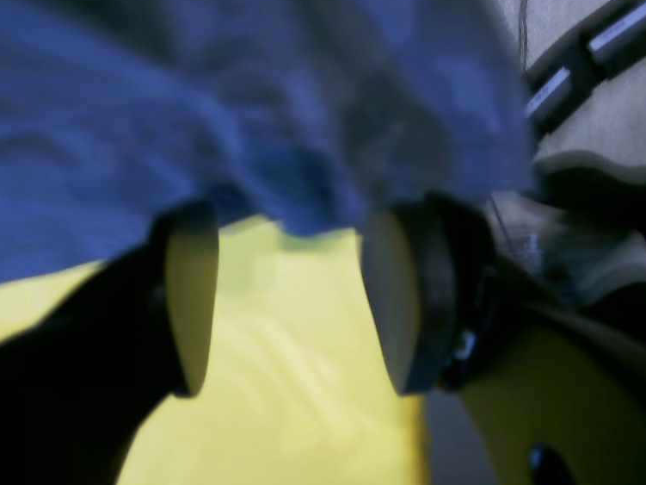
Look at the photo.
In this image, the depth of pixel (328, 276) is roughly 20.9cm.
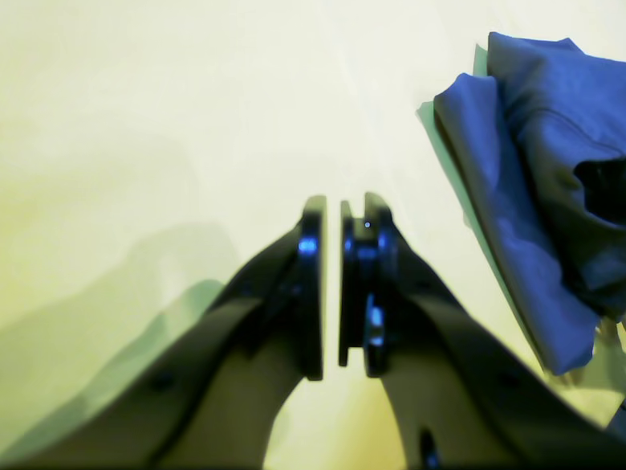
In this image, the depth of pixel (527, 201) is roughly 29.4cm.
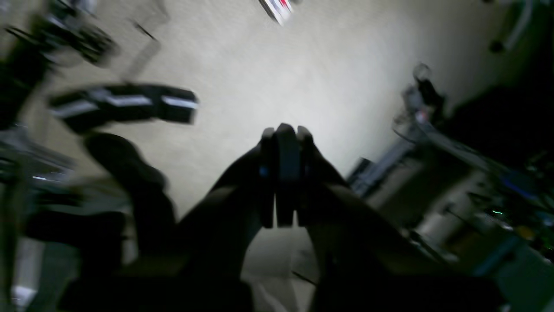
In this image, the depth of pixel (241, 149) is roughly 105.4cm.
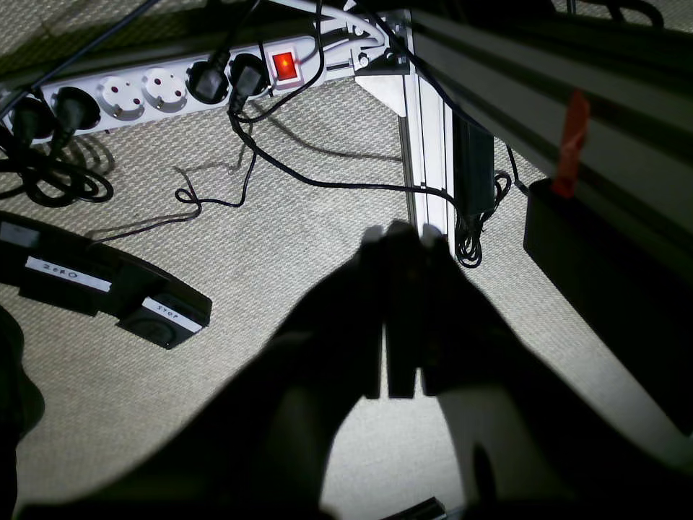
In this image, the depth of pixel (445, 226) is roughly 66.9cm.
